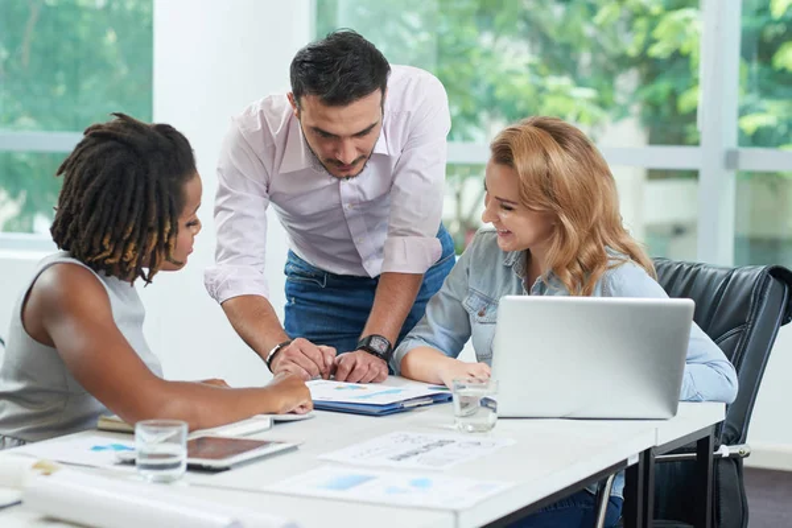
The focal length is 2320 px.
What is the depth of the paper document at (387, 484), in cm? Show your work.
Edge pixels: (286, 478), (488, 497)
Real size ~ 32.0 cm
Size in the image = sqrt((488 - 286)**2 + (497 - 478)**2) = 203 px
Distance = focal length * real size / size in the image = 2320 * 32.0 / 203 = 365.7 cm
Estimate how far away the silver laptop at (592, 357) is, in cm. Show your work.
Edge pixels: (492, 356), (686, 359)
Real size ~ 34.7 cm
Size in the image = sqrt((686 - 492)**2 + (359 - 356)**2) = 194 px
Distance = focal length * real size / size in the image = 2320 * 34.7 / 194 = 415.0 cm
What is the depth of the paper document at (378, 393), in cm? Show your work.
Edge pixels: (308, 389), (450, 394)
Real size ~ 27.0 cm
Size in the image = sqrt((450 - 308)**2 + (394 - 389)**2) = 142 px
Distance = focal length * real size / size in the image = 2320 * 27.0 / 142 = 441.1 cm
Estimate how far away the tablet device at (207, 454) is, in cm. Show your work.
Edge pixels: (119, 454), (284, 453)
Real size ~ 27.2 cm
Size in the image = sqrt((284 - 119)**2 + (454 - 453)**2) = 165 px
Distance = focal length * real size / size in the image = 2320 * 27.2 / 165 = 382.4 cm
